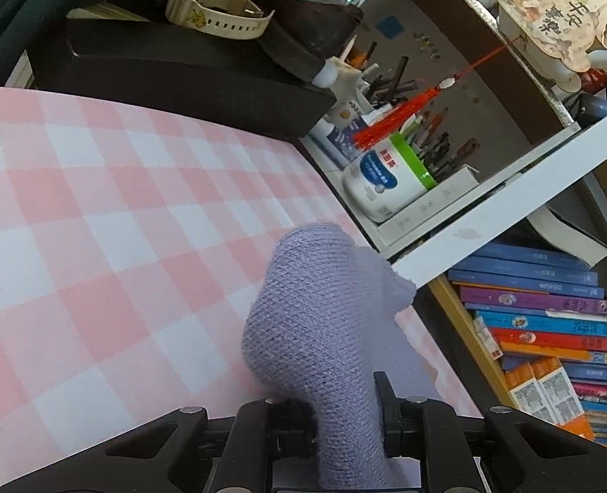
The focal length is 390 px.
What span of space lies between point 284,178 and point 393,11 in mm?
553

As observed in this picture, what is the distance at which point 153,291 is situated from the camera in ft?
0.461

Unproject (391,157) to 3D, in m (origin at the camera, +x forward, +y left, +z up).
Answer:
(0.472, -0.107, 0.113)

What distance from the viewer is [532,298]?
0.453m

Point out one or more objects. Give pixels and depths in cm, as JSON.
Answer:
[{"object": "pink checked tablecloth", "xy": [62, 242], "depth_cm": 11.6}]

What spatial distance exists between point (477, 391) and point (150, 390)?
48.6 cm

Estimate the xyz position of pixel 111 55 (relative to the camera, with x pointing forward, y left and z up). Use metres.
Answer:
(0.190, 0.116, 0.114)

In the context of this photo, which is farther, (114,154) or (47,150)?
(114,154)

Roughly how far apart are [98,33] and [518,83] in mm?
516

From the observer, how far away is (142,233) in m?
0.154

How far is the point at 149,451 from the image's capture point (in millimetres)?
76

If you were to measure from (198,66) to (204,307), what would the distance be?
18.0 cm

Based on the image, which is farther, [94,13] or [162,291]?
[94,13]

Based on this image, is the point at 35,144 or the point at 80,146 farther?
the point at 80,146

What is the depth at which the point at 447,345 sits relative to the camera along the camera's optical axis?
19.27 inches

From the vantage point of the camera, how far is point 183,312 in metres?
0.147

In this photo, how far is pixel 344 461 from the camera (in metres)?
0.088

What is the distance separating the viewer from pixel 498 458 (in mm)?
69
